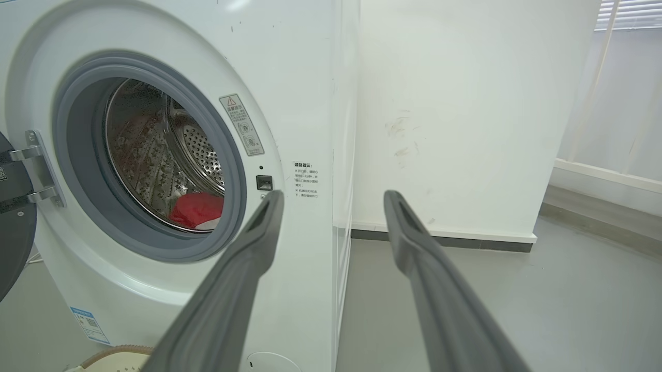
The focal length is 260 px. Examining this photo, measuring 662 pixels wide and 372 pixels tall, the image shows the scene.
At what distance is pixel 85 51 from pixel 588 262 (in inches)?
58.42

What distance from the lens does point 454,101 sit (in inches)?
31.95

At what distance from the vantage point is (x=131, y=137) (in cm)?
60.4

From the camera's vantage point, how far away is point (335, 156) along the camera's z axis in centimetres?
32.8

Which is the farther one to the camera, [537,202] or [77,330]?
[537,202]

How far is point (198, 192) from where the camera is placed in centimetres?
72.1

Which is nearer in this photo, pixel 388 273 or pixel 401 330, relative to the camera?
pixel 401 330

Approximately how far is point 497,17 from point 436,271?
91.7 centimetres

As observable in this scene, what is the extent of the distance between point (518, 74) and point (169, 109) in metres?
1.028

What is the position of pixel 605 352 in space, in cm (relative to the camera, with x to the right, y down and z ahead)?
(69.1, 42.5, 58.8)

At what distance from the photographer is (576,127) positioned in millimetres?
1204

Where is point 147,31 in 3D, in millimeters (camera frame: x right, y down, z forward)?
(-225, -188, 308)

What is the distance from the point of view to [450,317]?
64mm

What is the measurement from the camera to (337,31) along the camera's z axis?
0.880ft

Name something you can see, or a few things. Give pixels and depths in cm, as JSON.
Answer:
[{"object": "white wall", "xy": [465, 128], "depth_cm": 83.5}]

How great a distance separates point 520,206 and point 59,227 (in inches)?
49.71

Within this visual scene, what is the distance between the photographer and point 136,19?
30.3cm
